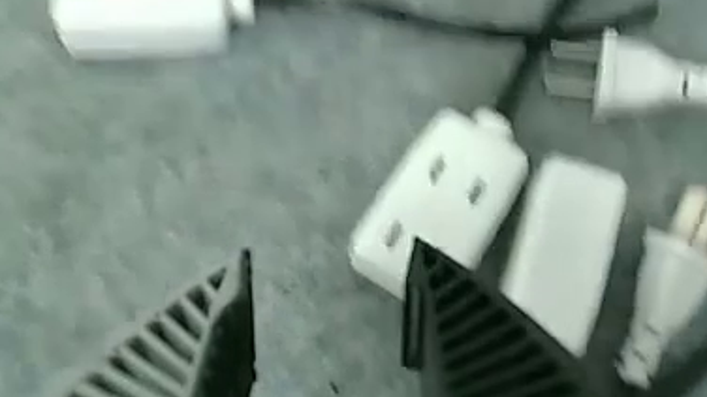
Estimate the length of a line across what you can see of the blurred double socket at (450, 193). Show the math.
Physical size ≈ 5.2 cm
Endpoints: (386, 290), (502, 116)
Size in pixels = √((502 − 386)² + (290 − 116)²) = 209 px
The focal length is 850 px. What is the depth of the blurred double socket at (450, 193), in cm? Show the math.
Depth = focal length × physical size / size in pixels = 850 × 5.2 / 209 = 21.1 cm
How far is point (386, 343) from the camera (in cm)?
20.5
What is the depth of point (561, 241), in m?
0.202
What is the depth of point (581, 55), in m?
0.230
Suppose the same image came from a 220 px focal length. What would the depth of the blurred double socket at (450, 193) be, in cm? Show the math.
Depth = focal length × physical size / size in pixels = 220 × 5.2 / 209 = 5.5 cm
